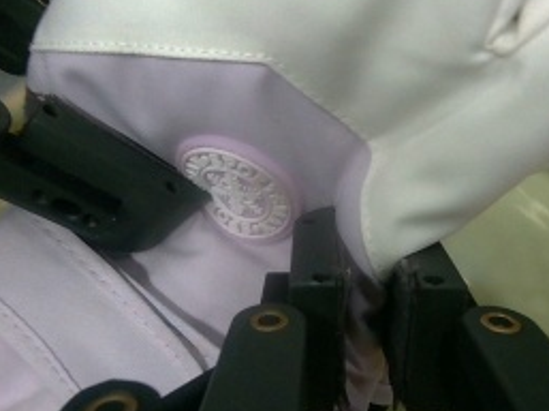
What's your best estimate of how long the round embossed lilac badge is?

1.0 in

